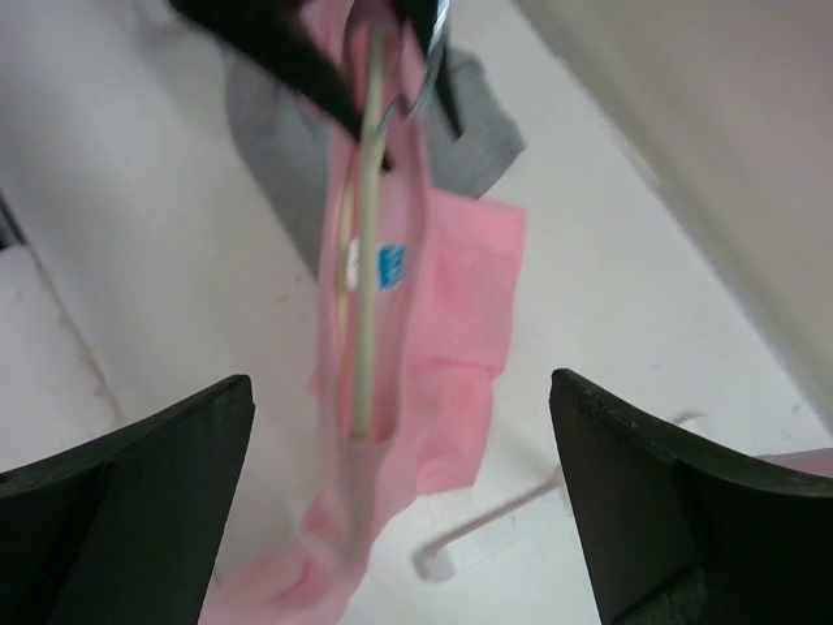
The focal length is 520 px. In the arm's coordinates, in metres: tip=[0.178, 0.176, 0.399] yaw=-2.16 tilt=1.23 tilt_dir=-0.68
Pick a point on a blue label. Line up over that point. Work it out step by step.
Blue label: at (392, 254)
Going straight down, the gripper lands at: (366, 416)
Offset right in the picture ≈ 0.008 m
Offset up in the picture ≈ 0.070 m
Picture right, in the arm's axes = (cos(yaw), sin(yaw)) = (cos(-2.16), sin(-2.16)) = (-0.556, -0.831)
Picture up, in the arm's axes = (-sin(yaw), cos(yaw)) = (0.831, -0.556)
Move = offset right · picture right + offset up · picture up = 0.008 · (-0.556, -0.831) + 0.070 · (0.831, -0.556) = (0.054, -0.046) m
New position = tip + move = (0.178, 0.176) + (0.054, -0.046) = (0.232, 0.130) m
Distance to move = √(0.054² + (-0.046)²) = 0.071 m
Lined up to begin with (within 0.02 m)? 0.071 ≥ 0.02, so no
